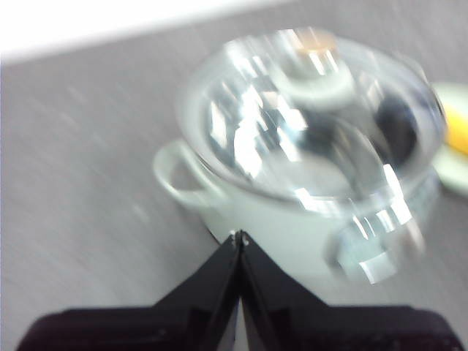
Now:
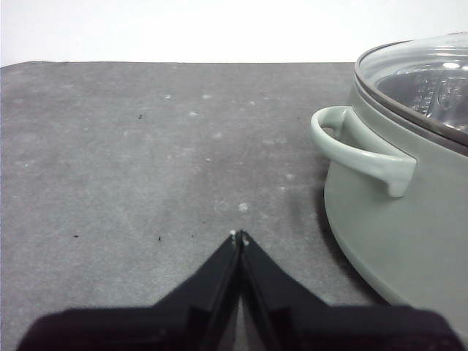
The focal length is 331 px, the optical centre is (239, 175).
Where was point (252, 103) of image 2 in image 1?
[124, 94]
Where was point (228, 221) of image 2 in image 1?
[129, 230]
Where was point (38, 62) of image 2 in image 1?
out of view
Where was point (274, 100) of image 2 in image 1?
[144, 85]
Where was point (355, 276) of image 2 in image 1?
hidden
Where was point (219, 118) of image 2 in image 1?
[96, 120]
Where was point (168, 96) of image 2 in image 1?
[37, 104]
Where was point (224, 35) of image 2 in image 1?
[74, 14]
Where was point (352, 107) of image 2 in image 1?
[186, 149]
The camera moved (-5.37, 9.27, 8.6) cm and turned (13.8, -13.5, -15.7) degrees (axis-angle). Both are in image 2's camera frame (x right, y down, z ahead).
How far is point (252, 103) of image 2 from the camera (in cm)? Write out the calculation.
In image 1: (124, 94)
Lens distortion: small
With the camera's turn undone = (124, 94) rotated by (-13.8, 13.5, 15.7) degrees = (221, 161)
Shift in y = 161 - 103 = 58 px
Pixels from centre = 161 - 175 = -14 px
Depth = (focal length * move down - pixels from centre * move ahead) / shift = (331 * 9.27 - (-14) * 8.6) / 58 = (3068.37 - (-120.4)) / 58 = 3188.77 / 58 = 55.0 cm
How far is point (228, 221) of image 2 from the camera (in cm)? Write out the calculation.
In image 1: (129, 230)
Lens distortion: small
With the camera's turn undone = (129, 230) rotated by (-13.8, 13.5, 15.7) degrees = (185, 288)
Shift in y = 288 - 221 = 67 px
Pixels from centre = 288 - 175 = 113 px
Depth = (focal length * move down - pixels from centre * move ahead) / shift = (331 * 9.27 - 113 * 8.6) / 67 = (3068.37 - 971.8) / 67 = 2096.57 / 67 = 31.3 cm
